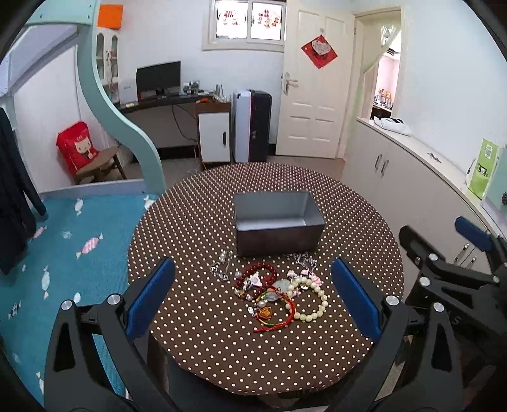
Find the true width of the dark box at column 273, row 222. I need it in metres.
approx. 0.114m
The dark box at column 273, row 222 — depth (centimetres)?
approx. 38.5cm
